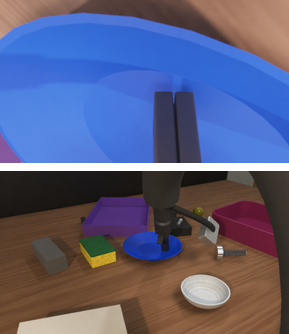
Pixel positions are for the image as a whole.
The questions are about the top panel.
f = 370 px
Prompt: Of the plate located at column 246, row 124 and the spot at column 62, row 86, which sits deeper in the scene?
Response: the spot at column 62, row 86

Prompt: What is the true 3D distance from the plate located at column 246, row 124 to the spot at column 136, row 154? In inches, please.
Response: 2.5 in

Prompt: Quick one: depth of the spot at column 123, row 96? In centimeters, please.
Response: 14.5 cm

